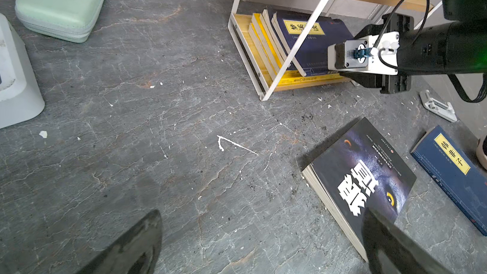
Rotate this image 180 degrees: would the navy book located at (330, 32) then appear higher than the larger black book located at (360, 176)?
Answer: No.
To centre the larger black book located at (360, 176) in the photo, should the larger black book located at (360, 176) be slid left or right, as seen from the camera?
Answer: Left.
